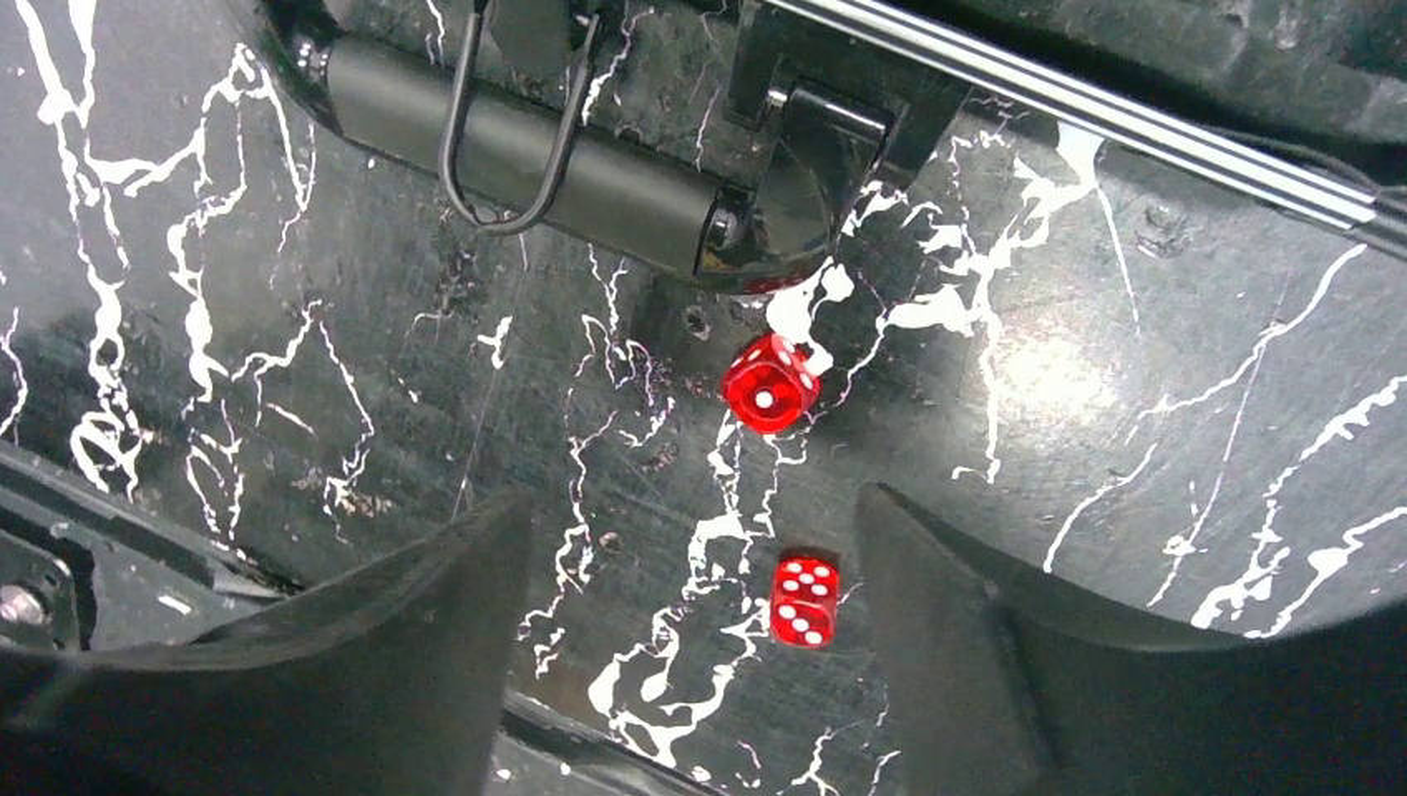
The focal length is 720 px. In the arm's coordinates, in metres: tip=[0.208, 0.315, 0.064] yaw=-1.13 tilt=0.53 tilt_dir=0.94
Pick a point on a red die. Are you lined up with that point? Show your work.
Red die: at (769, 385)
Spot straight below the gripper: (719, 404)
Gap right in the picture ≈ 0.016 m
Gap up in the picture ≈ 0.012 m
Picture right, in the arm's axes = (cos(yaw), sin(yaw)) = (cos(-1.13), sin(-1.13)) = (0.427, -0.904)
Picture up, in the arm's axes = (-sin(yaw), cos(yaw)) = (0.904, 0.427)
Move = gap right · picture right + gap up · picture up = 0.016 · (0.427, -0.904) + 0.012 · (0.904, 0.427) = (0.018, -0.009) m
New position = tip + move = (0.208, 0.315) + (0.018, -0.009) = (0.226, 0.306) m
Distance to move = √(0.018² + (-0.009)²) = 0.02012 m
Lined up (within 0.02 m)? 0.02012 ≥ 0.02, so no
